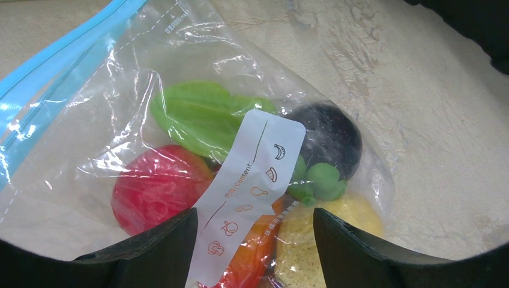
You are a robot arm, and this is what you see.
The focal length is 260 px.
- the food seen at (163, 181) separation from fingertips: 64 millimeters
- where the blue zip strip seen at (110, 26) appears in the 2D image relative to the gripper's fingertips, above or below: above
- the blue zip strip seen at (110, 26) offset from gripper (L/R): left: 84 millimeters
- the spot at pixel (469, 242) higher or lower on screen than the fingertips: lower
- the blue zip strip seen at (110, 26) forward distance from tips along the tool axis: 77 millimeters
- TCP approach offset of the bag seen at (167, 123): 64 millimeters
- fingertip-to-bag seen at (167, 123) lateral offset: left: 62 millimeters
